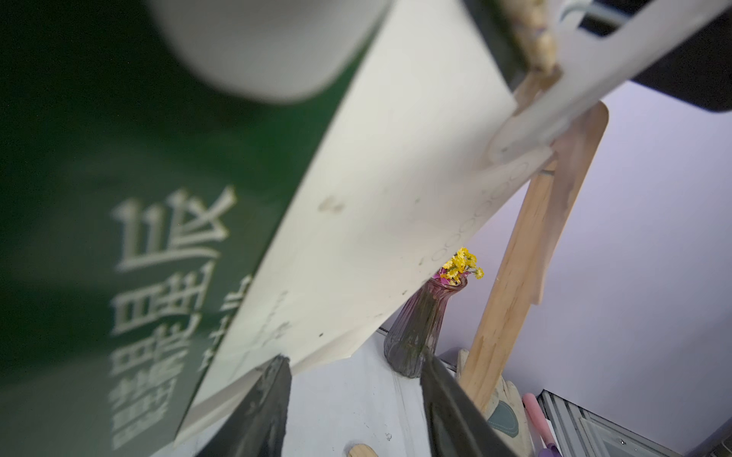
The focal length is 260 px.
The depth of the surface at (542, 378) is 574 mm.
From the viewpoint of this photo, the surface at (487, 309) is 214 mm away.
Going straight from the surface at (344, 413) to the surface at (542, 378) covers 462 mm.
